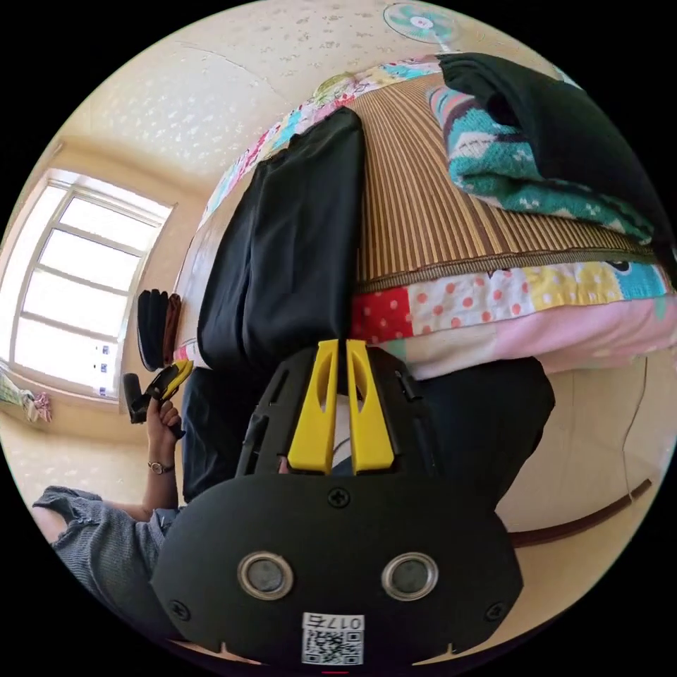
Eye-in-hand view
Operator: Looking at this photo, what's the depth of the mat at x=423, y=212, in cm? Return JSON.
Robot: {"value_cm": 16.4}
